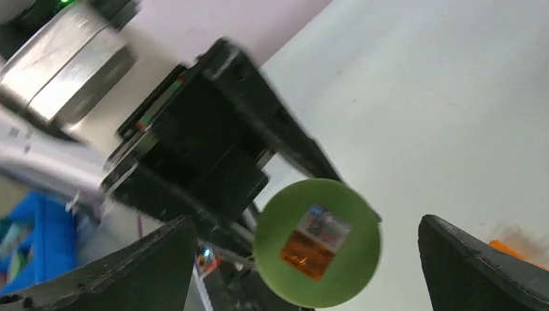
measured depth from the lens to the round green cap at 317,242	15.2 centimeters.
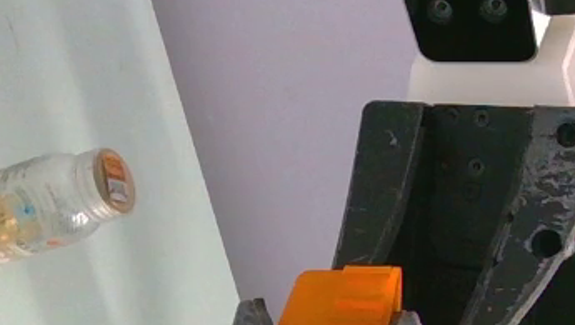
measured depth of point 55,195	38.6 centimeters.
